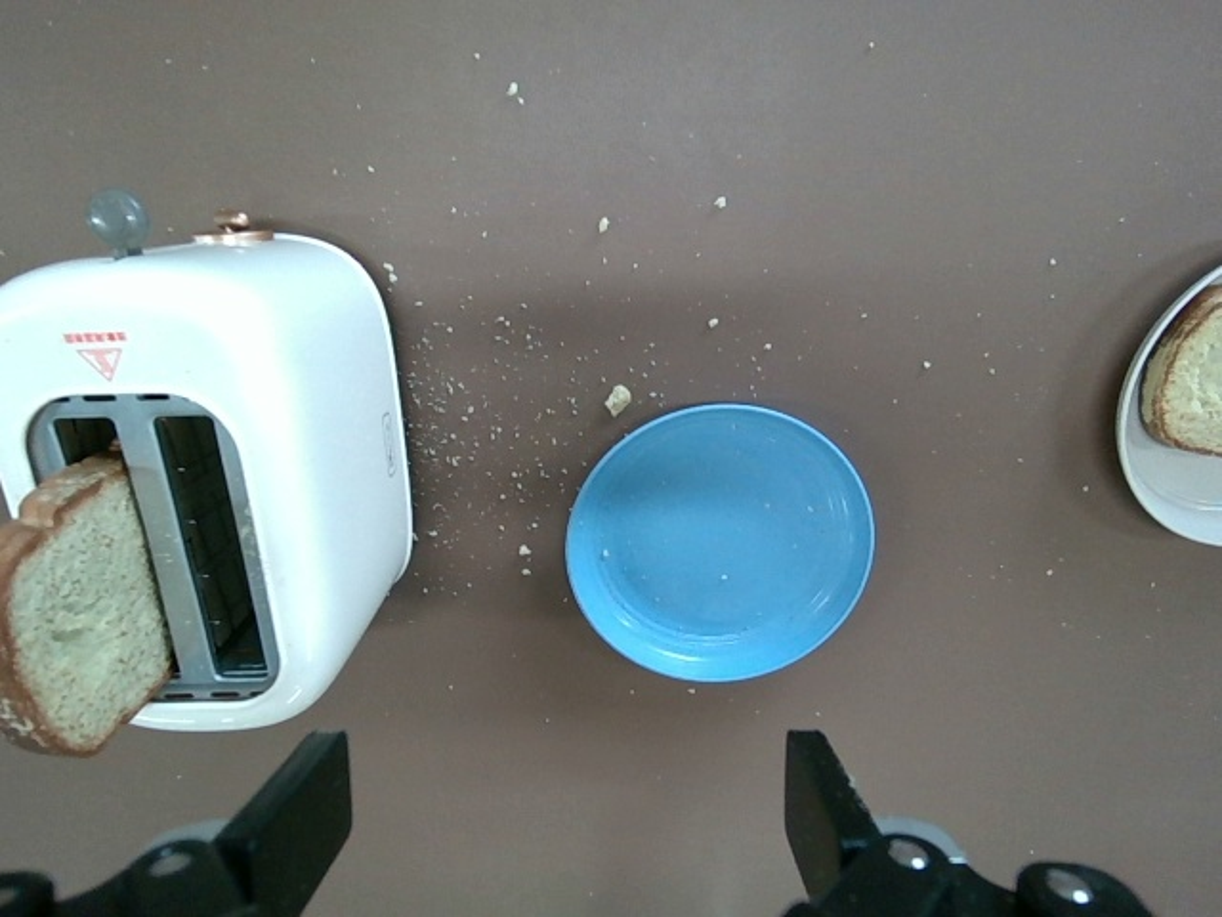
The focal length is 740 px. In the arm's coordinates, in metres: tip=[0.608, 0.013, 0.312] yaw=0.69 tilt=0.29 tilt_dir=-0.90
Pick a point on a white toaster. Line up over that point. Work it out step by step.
White toaster: pixel (258, 383)
Where the gripper would land: (601, 380)
Offset right in the picture ≈ -0.136 m
Offset up in the picture ≈ 0.042 m
Picture right, in the arm's axes = (cos(yaw), sin(yaw)) = (cos(0.69), sin(0.69)) = (0.771, 0.637)
Picture up, in the arm's axes = (-sin(yaw), cos(yaw)) = (-0.637, 0.771)
Move = offset right × picture right + offset up × picture up = -0.136 × (0.771, 0.637) + 0.042 × (-0.637, 0.771) = (-0.132, -0.054) m
Goal = tip + move = (0.608, 0.013) + (-0.132, -0.054) = (0.476, -0.041) m
Distance to move = √((-0.132)² + (-0.054)²) = 0.143 m
Lined up before the move (within 0.02 m)? 0.143 ≥ 0.02, so no
